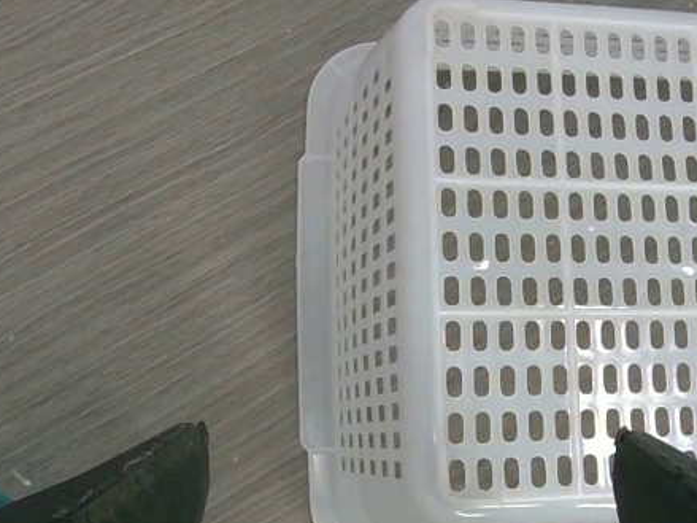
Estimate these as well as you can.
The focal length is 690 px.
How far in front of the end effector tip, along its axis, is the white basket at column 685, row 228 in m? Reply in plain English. The forward distance from the fingertips along the gripper's axis to the white basket at column 685, row 228 is 0.118 meters.
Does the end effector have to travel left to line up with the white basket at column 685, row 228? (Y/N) N
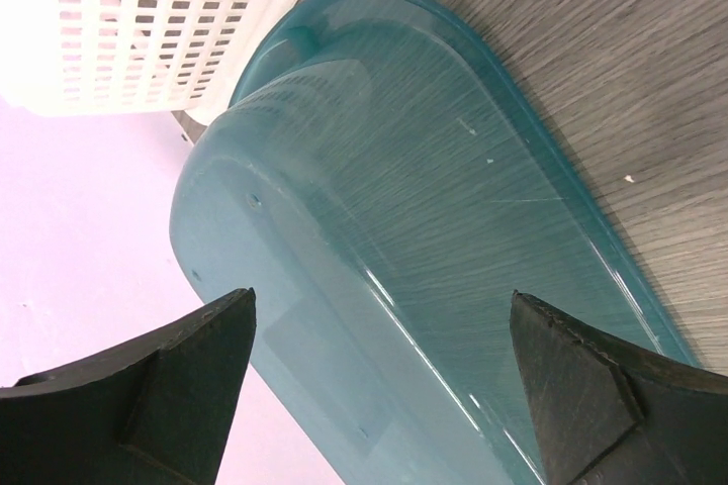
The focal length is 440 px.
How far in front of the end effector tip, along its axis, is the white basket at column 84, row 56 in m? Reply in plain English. The forward distance from the fingertips along the gripper's axis to the white basket at column 84, row 56 is 0.116 meters.
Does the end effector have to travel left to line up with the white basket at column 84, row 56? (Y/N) Y
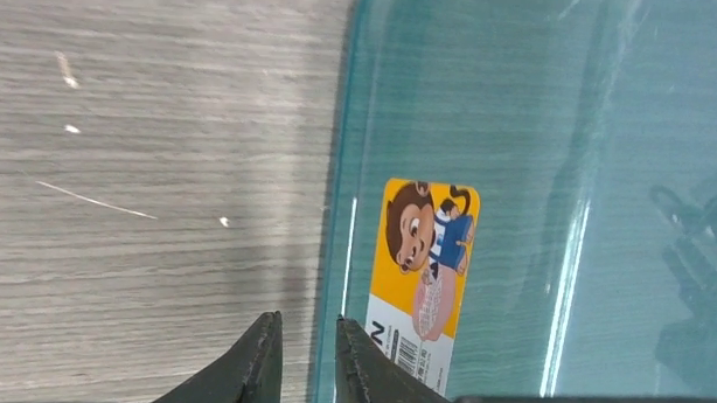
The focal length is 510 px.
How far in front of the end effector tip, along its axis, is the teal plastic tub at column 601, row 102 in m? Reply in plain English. The forward distance from the fingertips along the gripper's axis to the teal plastic tub at column 601, row 102 is 0.102 meters.
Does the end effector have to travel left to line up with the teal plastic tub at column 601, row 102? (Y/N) N
